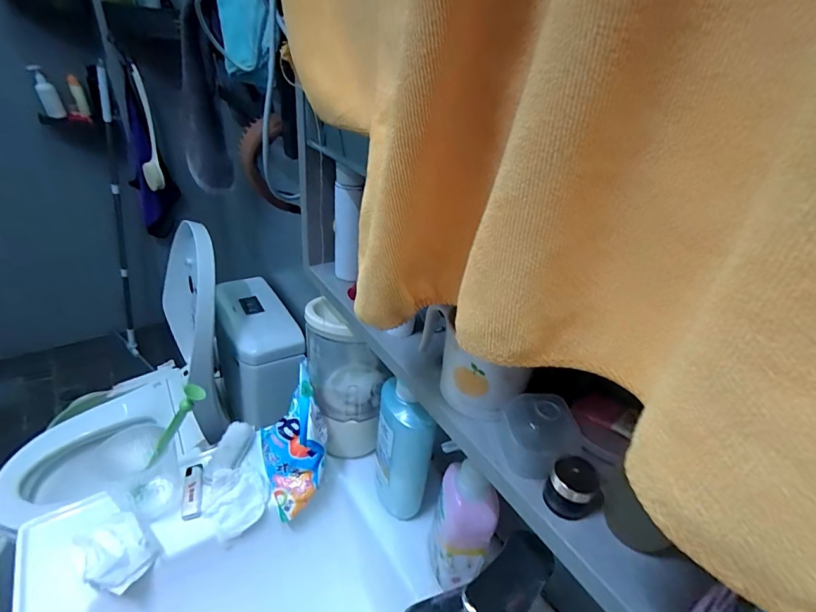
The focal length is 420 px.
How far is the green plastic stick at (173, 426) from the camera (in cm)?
52.5
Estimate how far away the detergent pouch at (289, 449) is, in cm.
58.4
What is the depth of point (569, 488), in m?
0.254
